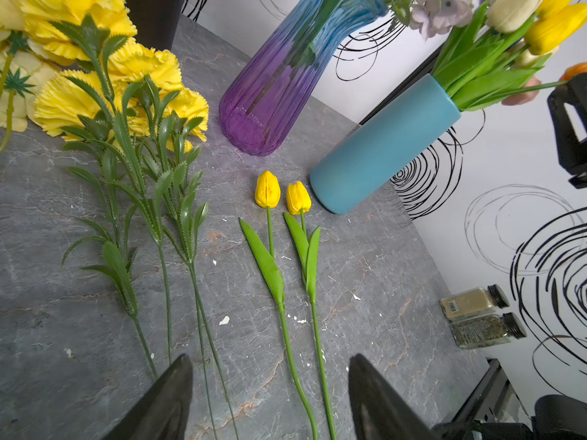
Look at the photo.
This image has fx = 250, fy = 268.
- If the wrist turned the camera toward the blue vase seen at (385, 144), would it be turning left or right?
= right
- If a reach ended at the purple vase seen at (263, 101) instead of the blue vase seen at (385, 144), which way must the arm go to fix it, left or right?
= right
